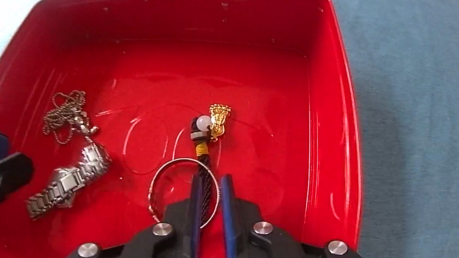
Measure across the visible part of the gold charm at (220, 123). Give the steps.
True size ~ 2.4 cm
Edges: (220, 104), (220, 136)
Size in the image = 136 - 104 = 32 px
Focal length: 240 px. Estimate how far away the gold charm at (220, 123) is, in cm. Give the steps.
Depth = focal length * true size / size in the image = 240 * 2.4 / 32 = 18.0 cm
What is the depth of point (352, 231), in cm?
8.0
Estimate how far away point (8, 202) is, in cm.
15.5
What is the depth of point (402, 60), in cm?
18.4
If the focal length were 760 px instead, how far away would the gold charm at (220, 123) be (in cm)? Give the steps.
Depth = focal length * true size / size in the image = 760 * 2.4 / 32 = 57.0 cm
